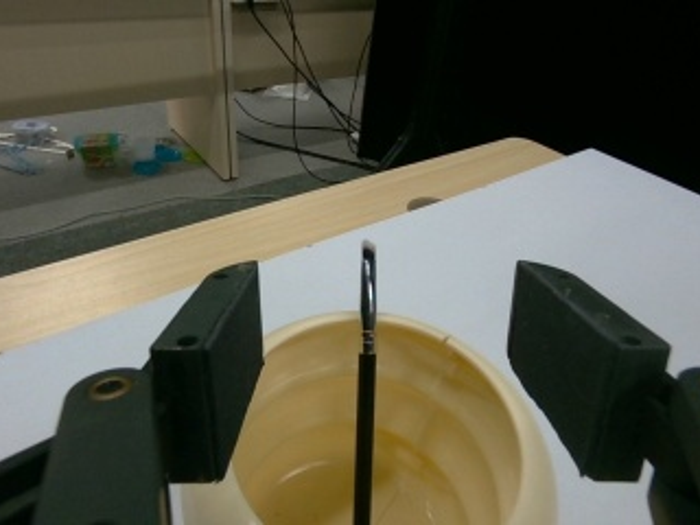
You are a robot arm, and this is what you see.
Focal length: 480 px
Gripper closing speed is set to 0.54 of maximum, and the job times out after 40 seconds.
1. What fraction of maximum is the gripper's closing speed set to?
0.54 of maximum
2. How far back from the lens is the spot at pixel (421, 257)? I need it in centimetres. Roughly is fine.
36
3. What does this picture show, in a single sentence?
It shows an open robot gripper above a table, around a cream container and a slim black rod with a curved metal tip.
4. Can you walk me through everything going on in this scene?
Two dark gripper jaws are open on either side of a cream-coloured round container, with a thin black rod with a shiny metal end standing upright in front of the view of its interior. The container is on a white surface with a light wood edge. Behind it, loose black cables hang down by a pale panel, and some colourful small items lie on the grey floor.
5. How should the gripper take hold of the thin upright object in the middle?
Close the jaws gently and evenly on its black shaft, then lift it straight up.
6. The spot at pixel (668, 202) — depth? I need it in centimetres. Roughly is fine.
47
